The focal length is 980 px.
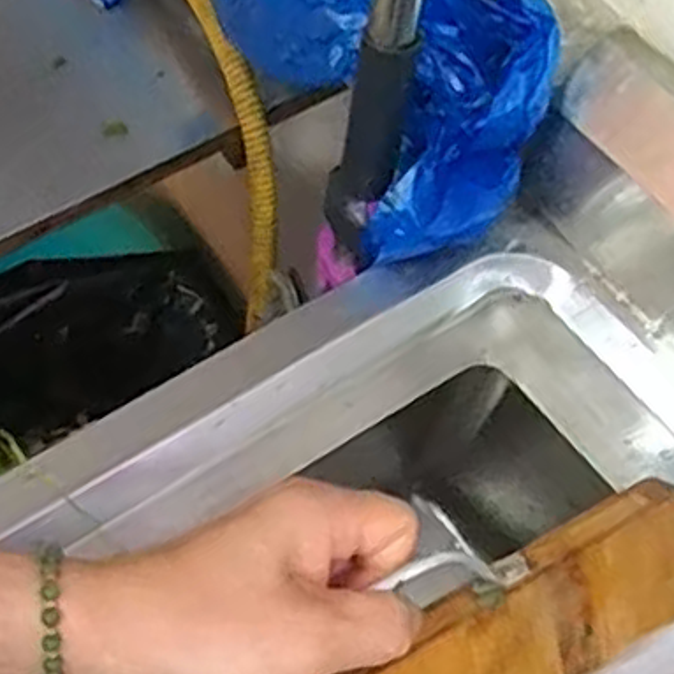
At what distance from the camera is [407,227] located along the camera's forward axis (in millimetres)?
524

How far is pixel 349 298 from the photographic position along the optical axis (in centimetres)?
53.3

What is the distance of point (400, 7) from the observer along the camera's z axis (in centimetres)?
46.3

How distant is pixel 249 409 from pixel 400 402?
81 millimetres

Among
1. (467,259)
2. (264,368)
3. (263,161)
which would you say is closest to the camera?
(264,368)

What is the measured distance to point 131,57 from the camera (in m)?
0.65

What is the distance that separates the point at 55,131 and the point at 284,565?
402mm

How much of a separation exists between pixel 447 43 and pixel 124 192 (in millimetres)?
223

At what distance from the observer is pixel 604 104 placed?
1.715 ft

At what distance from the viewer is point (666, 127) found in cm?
51.3

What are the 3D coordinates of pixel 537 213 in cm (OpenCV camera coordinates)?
(11.0, -6.8, 57.3)

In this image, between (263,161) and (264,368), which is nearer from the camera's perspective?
(264,368)

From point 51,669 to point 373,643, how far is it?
0.328ft

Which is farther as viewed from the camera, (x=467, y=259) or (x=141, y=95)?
(x=141, y=95)

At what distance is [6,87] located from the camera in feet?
2.07

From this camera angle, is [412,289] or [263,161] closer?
[412,289]

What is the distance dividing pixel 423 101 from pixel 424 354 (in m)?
0.13

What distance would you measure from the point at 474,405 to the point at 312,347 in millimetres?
107

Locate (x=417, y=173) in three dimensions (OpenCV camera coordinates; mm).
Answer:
(40, -84, 519)

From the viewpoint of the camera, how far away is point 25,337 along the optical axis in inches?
26.73

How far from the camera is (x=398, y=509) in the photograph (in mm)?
339

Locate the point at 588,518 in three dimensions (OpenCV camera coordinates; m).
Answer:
(0.093, 0.069, 0.384)

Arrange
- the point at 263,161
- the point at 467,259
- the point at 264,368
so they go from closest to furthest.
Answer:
the point at 264,368 → the point at 467,259 → the point at 263,161
